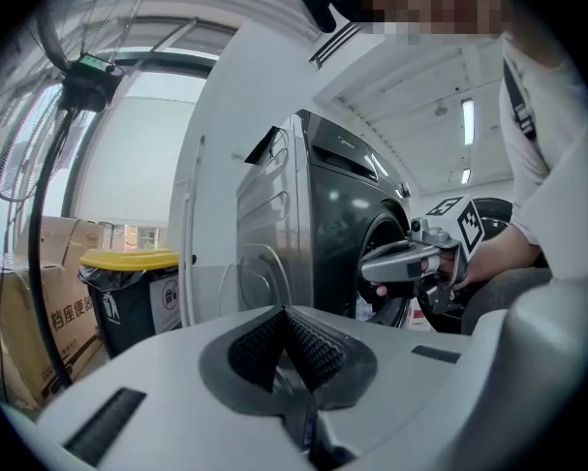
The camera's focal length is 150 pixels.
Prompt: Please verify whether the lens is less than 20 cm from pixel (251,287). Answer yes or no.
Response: no

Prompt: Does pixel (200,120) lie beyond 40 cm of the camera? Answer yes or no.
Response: yes

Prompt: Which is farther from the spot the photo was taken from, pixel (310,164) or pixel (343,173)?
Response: pixel (343,173)

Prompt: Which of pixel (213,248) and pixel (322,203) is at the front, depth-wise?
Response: pixel (322,203)

